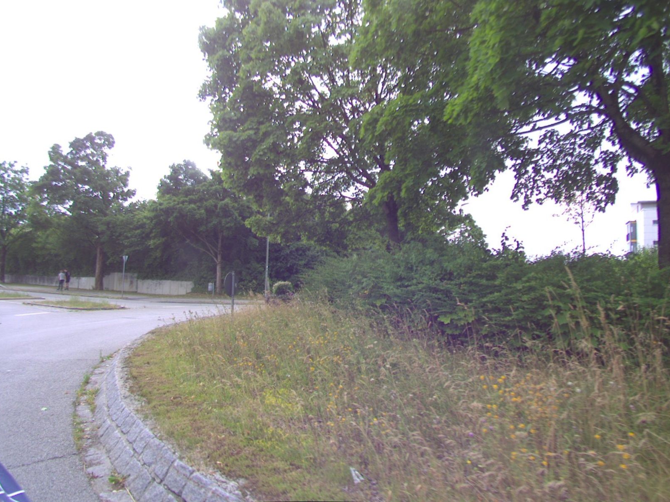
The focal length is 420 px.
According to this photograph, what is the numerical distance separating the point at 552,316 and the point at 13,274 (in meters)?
60.5

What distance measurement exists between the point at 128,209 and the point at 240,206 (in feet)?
39.1

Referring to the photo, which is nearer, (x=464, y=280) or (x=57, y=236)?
(x=464, y=280)

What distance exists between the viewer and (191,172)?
28.1 m

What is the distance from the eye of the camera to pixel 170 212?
2579 centimetres

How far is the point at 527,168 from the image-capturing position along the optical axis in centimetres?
879

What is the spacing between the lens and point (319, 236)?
14785 millimetres

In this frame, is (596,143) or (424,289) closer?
(424,289)

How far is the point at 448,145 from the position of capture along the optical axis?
19.0ft

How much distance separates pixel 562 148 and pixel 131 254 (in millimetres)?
33133

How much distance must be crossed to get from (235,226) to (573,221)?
19103 millimetres

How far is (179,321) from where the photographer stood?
43.2 ft

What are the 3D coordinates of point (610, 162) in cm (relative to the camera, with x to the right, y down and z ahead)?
(494, -154, 780)

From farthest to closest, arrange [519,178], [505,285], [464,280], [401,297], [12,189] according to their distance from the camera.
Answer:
[12,189] → [519,178] → [401,297] → [464,280] → [505,285]

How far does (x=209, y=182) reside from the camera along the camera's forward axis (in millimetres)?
30468

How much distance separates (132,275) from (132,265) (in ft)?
7.04

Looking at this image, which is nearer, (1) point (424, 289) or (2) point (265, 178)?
(1) point (424, 289)

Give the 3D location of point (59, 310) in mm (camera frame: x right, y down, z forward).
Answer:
(-12073, 2539, 17702)

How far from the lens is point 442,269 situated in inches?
224

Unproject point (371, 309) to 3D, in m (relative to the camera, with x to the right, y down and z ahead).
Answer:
(0.55, 0.87, 6.48)

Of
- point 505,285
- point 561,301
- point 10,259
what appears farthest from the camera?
point 10,259

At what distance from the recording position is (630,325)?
14.4 ft

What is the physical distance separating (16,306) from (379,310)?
2059 cm
